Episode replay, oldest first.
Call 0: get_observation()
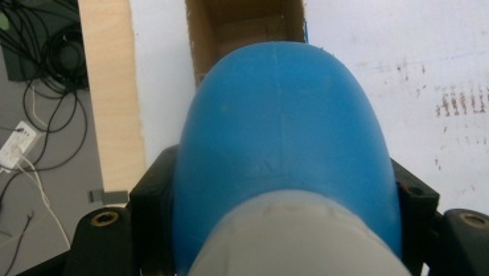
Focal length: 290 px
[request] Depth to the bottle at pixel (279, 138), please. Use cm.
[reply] Approximately 7 centimetres.
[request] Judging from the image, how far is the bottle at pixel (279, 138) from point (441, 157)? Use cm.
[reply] roughly 41 centimetres
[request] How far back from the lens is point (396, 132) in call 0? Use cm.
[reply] 39 centimetres.
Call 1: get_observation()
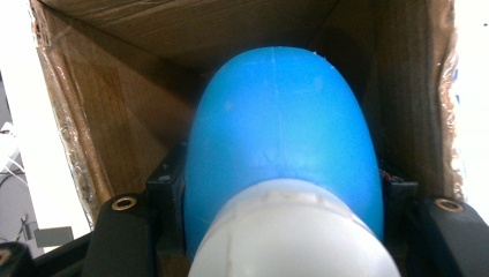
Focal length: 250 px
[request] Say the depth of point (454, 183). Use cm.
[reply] Estimated at 6 centimetres.
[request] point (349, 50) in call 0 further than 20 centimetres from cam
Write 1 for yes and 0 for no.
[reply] 1
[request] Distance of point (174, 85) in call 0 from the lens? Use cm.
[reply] Depth: 42 centimetres.
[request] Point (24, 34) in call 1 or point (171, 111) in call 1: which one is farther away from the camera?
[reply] Point (24, 34) in call 1 is deeper.
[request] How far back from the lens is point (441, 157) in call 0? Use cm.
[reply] Approximately 39 centimetres.
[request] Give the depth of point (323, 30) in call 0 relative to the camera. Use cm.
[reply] About 40 centimetres from the camera.
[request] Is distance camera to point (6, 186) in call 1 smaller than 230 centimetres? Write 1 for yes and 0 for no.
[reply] 1
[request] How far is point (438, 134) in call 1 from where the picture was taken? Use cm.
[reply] Maybe 6 centimetres.
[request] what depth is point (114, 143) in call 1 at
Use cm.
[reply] Approximately 8 centimetres.
